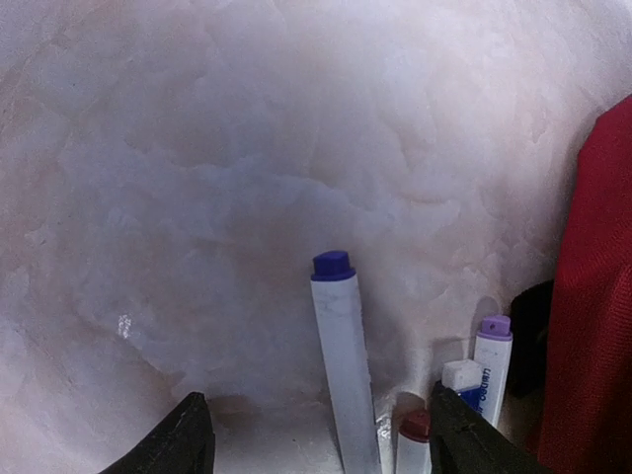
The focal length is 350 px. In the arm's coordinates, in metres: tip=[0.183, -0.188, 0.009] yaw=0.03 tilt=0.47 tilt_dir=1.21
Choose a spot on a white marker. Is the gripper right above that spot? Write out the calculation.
White marker: pixel (334, 280)
Where the gripper would land: (316, 398)
Offset right in the image ≈ 0.004 m
Offset up in the image ≈ 0.039 m
Image right, in the arm's axes = (cos(yaw), sin(yaw)) = (cos(0.03), sin(0.03)) = (1.000, 0.030)
Image up, in the arm's axes = (-sin(yaw), cos(yaw)) = (-0.030, 1.000)
Move = offset right · image right + offset up · image up = 0.004 · (1.000, 0.030) + 0.039 · (-0.030, 1.000) = (0.003, 0.039) m
Goal = tip + move = (0.183, -0.188) + (0.003, 0.039) = (0.186, -0.149) m
Distance to move = √(0.003² + 0.039²) = 0.039 m
Lined up (within 0.02 m)? 0.039 ≥ 0.02, so no
